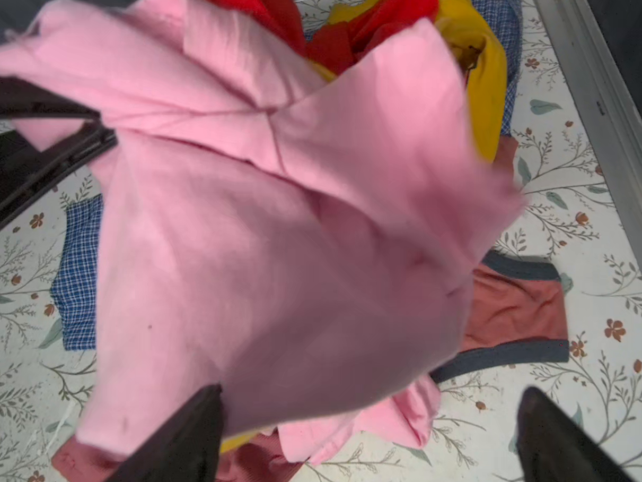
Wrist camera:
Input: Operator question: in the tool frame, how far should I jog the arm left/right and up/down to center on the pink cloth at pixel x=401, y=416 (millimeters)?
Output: right 25 mm, then down 168 mm
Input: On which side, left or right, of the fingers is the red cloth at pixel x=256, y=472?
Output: left
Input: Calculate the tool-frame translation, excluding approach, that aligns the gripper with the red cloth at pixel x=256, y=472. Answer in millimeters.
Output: left 81 mm, then down 196 mm
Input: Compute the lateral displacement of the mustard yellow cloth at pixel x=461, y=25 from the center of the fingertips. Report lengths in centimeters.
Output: right 8.2 cm
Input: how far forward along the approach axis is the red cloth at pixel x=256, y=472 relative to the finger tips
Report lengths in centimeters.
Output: roughly 9.0 cm
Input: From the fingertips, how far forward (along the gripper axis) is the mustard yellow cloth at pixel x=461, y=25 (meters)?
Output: roughly 0.274 m
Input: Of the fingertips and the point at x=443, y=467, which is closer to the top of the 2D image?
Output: the fingertips
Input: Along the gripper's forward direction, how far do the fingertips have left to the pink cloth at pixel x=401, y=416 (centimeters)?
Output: roughly 11.0 cm
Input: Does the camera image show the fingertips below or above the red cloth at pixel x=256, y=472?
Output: above
